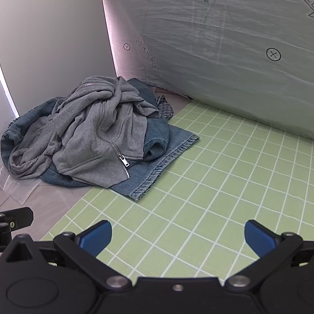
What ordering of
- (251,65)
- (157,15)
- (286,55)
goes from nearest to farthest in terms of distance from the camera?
1. (286,55)
2. (251,65)
3. (157,15)

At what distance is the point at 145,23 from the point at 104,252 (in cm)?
55.4

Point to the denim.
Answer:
(159,158)

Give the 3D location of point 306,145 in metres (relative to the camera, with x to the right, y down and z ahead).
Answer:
(0.349, -0.034, 0.402)

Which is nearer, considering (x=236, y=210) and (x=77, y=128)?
(x=236, y=210)

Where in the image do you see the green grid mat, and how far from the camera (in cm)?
(245, 189), 34.1 cm

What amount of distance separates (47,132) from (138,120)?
25.8 cm

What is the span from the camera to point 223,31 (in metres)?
0.36

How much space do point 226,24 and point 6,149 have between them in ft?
2.00

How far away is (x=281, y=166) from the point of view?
0.36 meters

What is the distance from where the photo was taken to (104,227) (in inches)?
4.45

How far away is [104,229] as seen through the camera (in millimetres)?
114

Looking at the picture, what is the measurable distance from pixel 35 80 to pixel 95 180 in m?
0.40

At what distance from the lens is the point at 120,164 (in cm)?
41.4

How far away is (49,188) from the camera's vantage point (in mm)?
424

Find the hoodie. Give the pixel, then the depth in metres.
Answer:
[91,138], 0.380 metres

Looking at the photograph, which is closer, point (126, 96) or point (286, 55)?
point (286, 55)

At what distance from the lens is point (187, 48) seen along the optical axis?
460 millimetres

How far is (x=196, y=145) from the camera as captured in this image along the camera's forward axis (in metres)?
0.46

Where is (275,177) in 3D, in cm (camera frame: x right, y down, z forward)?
(22.0, 3.7, 34.6)
